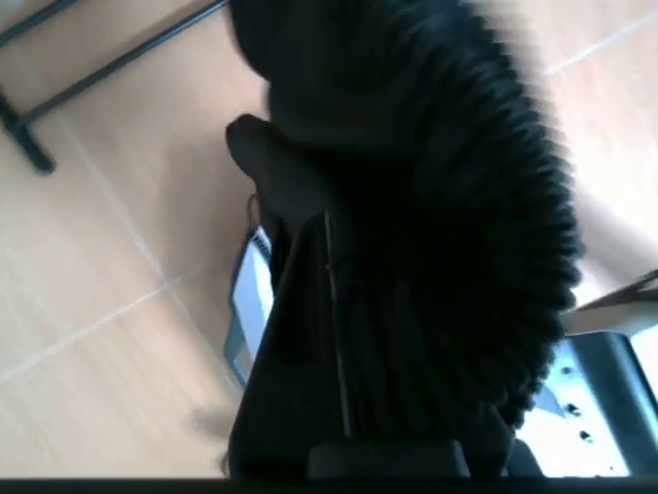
From the viewpoint of this photo, the point at (65, 419) is 111.2 cm away.
In camera coordinates, the point at (598, 95) has a depth of 119.9 cm.
The camera depth at the point at (642, 218) is 128.5 cm.
